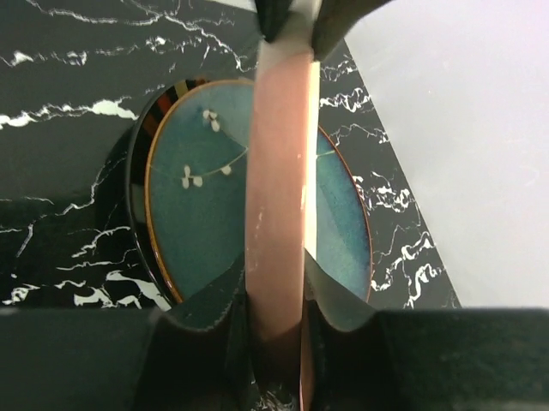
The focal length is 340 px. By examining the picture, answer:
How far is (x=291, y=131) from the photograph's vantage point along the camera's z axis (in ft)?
0.320

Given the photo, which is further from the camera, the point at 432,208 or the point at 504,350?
the point at 432,208

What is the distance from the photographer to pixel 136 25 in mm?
257

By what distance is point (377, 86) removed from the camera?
0.507 metres

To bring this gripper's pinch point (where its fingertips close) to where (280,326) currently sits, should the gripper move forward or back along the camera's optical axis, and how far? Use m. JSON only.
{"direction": "back", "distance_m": 0.054}

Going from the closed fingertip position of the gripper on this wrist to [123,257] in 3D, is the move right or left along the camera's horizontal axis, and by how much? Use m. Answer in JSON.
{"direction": "left", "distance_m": 0.090}

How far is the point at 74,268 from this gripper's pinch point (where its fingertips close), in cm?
11.3

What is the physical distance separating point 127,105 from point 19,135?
69mm

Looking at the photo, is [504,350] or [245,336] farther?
[245,336]

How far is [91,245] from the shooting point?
0.188 metres

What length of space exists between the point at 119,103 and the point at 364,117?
34.8 cm

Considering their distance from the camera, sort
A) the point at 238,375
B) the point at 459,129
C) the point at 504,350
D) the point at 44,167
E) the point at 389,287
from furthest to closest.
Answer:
the point at 459,129
the point at 389,287
the point at 44,167
the point at 238,375
the point at 504,350

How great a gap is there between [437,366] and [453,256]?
1.756ft

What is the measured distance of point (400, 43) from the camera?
470 mm

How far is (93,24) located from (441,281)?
0.506 metres

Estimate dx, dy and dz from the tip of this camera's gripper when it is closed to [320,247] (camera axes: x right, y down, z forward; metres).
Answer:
(0.039, 0.014, 0.144)

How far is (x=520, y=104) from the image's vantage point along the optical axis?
40.0 cm

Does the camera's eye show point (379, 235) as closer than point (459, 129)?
Yes

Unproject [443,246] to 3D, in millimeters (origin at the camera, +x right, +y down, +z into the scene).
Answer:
(252, 56, 506)

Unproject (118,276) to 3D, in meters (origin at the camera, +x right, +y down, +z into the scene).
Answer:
(-0.092, 0.039, 0.193)

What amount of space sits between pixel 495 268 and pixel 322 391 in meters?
0.501

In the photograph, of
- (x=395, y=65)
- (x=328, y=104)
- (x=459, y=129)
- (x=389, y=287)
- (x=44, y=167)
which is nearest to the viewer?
(x=44, y=167)

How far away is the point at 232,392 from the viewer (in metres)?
0.074

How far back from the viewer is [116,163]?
0.213 m

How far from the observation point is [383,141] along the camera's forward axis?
498mm

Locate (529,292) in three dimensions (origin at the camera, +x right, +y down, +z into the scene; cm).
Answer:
(34.0, 11.3, 44.8)

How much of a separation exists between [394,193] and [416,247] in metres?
0.081
